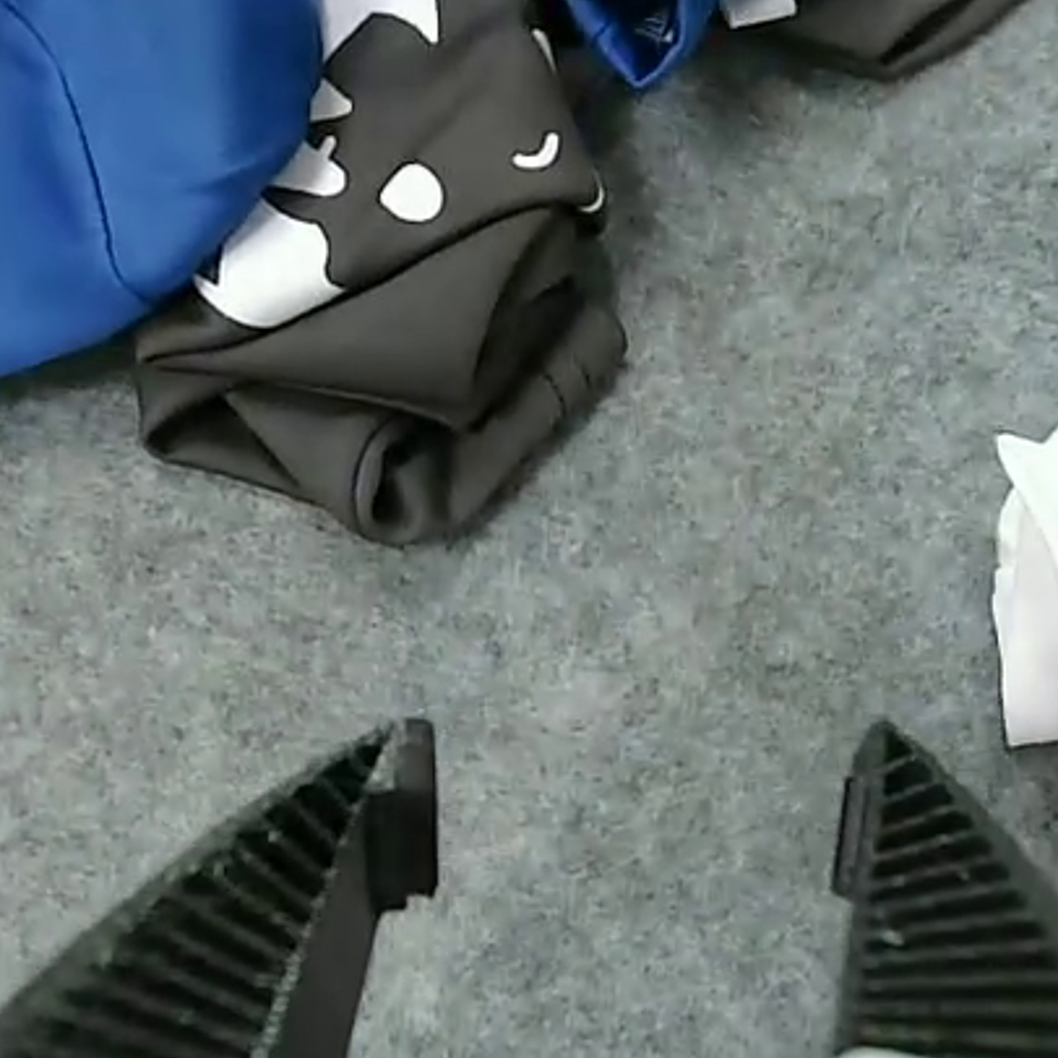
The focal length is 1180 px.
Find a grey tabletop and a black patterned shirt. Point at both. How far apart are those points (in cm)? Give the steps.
Grey tabletop: pixel (710, 527), depth: about 22.4 cm
Black patterned shirt: pixel (431, 358), depth: about 20.7 cm
Difference in the image plane: about 6.0 cm
Depth difference = 22.4 - 20.7 = 1.7 cm
Total distance = sqrt(difference in the image plane^2 + depth difference^2) = sqrt(6.0^2 + 1.7^2) = 6.2 cm
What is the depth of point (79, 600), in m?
0.236
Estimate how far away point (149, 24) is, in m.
0.197
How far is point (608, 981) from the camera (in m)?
0.214
